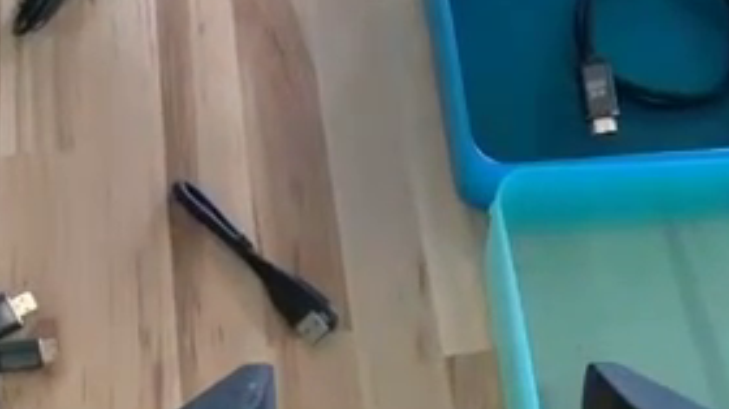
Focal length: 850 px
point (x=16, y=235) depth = 0.437 m
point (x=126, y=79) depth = 0.482 m
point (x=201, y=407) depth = 0.088 m
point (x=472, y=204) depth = 0.463 m
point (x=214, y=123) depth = 0.475 m
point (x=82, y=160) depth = 0.458 m
